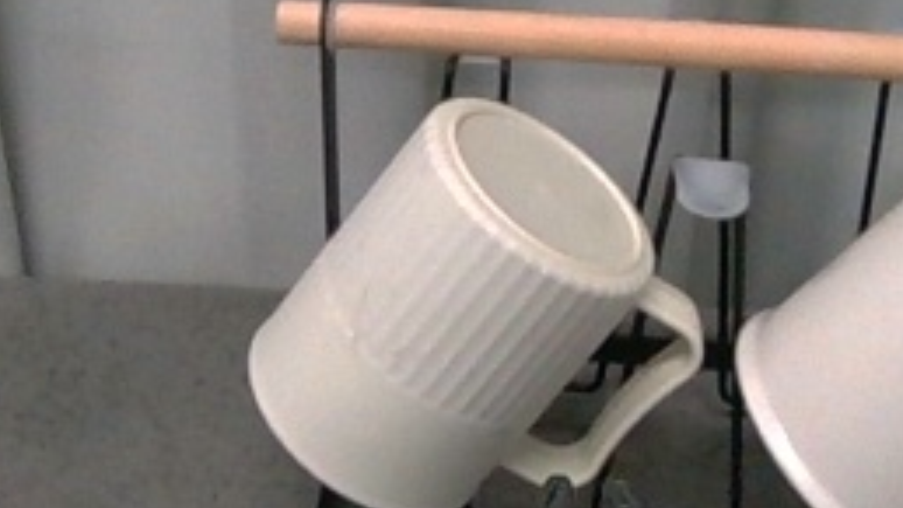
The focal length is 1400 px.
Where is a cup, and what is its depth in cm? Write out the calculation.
Position in the image: (411, 362)
Edges: (358, 502), (611, 180)
Size in the image = √((611 − 358)² + (502 − 180)²) = 410 px
Physical size ≈ 11.5 cm
Depth = focal length × physical size / size in the image = 1400 × 11.5 / 410 = 39.3 cm
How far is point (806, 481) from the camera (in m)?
0.368
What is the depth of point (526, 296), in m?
0.352
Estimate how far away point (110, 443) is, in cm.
50.5
